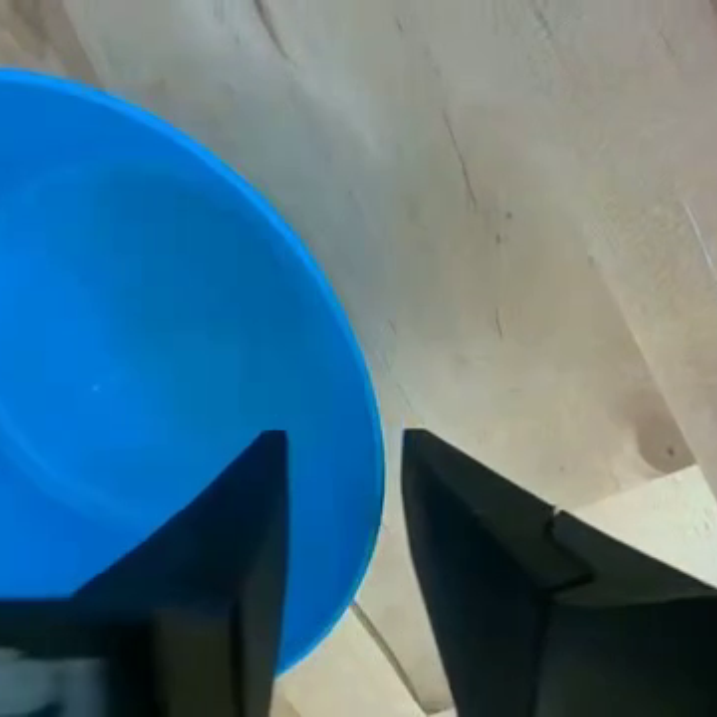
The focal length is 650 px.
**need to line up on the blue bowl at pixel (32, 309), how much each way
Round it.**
Left 3 inches; up 0 inches.

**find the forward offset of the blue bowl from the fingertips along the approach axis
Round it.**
2 inches.

